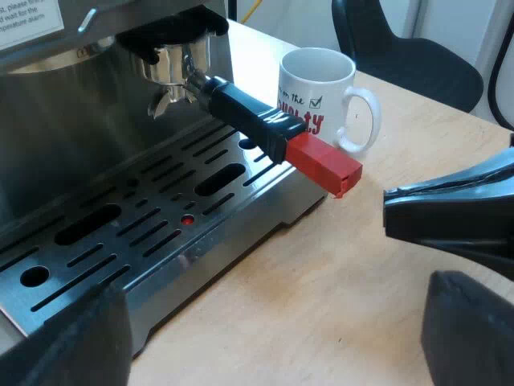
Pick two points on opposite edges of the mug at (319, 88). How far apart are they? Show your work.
Real size ≈ 12.5 cm
Edges: (280, 63), (379, 127)
Apparent size = sqrt((379 - 280)^2 + (127 - 63)^2) = 118 px
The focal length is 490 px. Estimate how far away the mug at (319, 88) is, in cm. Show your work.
Depth = focal length * real size / apparent size = 490 * 12.5 / 118 = 51.9 cm
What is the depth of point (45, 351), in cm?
8.5
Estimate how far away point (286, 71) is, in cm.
50.3
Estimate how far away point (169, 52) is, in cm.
33.4
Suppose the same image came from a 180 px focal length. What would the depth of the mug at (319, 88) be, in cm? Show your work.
Depth = focal length * real size / apparent size = 180 * 12.5 / 118 = 19.1 cm
